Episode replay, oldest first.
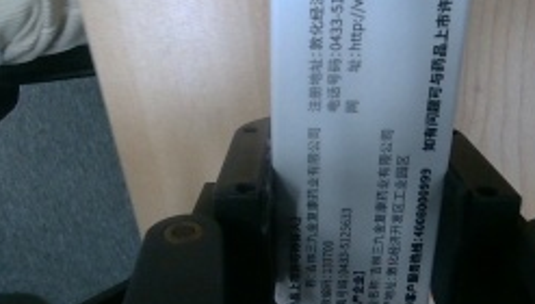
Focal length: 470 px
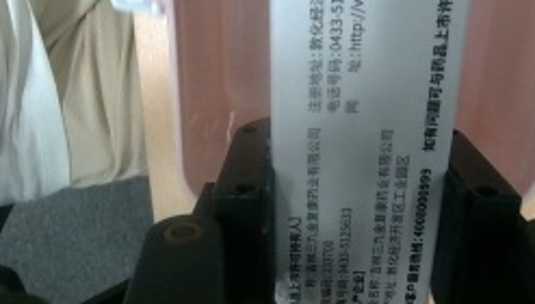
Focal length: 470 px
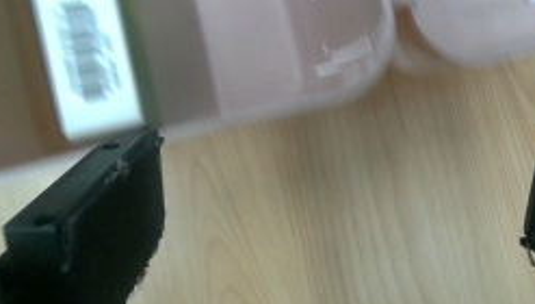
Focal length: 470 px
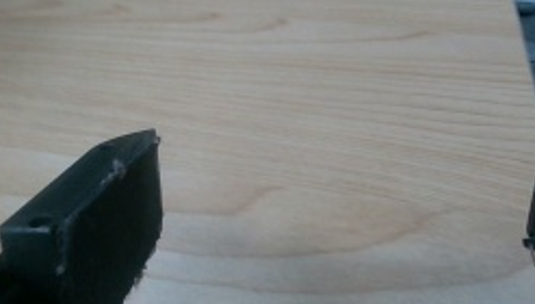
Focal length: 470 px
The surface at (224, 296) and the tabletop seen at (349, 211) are 4.6 cm apart.
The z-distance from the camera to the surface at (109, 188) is 7.8 cm.
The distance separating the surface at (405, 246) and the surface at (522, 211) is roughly 4.0 cm.
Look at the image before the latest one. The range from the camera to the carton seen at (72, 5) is 17.6 cm.
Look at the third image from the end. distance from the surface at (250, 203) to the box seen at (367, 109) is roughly 2.5 cm
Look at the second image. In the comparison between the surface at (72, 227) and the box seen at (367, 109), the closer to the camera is the box seen at (367, 109).
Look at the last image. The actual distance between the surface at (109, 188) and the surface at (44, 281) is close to 1.7 cm.
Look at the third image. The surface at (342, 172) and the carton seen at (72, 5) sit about 17.3 cm from each other.
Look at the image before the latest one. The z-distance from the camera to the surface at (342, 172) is 28.3 cm.
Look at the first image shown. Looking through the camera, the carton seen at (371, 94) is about 7.7 cm away.
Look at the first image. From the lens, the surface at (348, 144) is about 8.0 cm away.
